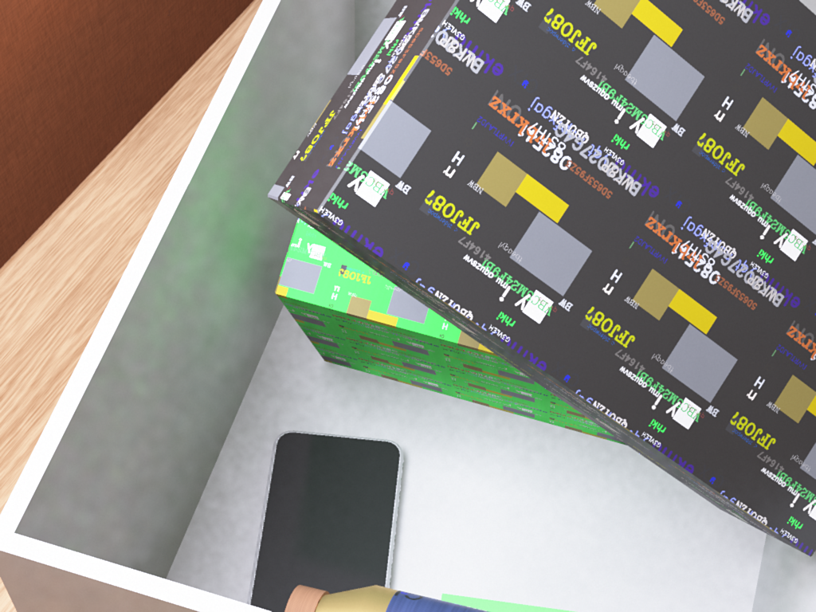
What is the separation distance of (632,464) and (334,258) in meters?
0.223

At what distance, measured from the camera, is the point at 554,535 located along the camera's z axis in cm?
77.7

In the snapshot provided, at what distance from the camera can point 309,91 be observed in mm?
781

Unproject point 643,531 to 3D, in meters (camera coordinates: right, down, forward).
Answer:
(0.122, 0.117, 0.780)

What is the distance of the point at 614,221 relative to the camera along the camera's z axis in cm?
51.4

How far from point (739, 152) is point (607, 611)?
0.309 metres

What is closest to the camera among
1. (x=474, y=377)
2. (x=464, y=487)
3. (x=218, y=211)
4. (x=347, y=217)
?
(x=347, y=217)

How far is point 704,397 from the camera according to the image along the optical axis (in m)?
0.536

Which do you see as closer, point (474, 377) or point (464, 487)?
point (474, 377)

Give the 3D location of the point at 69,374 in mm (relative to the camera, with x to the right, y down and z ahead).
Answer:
(-185, 38, 826)

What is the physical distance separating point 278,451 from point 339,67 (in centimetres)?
21.4

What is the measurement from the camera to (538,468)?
31.45 inches

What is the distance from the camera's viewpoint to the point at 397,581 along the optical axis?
0.761 metres

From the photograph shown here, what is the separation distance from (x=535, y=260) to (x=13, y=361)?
418mm

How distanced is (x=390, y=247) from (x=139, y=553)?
0.276m

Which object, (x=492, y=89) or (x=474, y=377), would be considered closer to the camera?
(x=492, y=89)

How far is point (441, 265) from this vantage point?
1.624 ft

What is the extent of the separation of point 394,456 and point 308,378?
7.0 cm

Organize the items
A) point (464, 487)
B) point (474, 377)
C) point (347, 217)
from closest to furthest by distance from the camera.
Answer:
point (347, 217) → point (474, 377) → point (464, 487)

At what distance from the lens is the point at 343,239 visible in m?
0.510

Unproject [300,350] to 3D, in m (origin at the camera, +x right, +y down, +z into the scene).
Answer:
(-0.060, 0.024, 0.836)

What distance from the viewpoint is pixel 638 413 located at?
1.733 feet
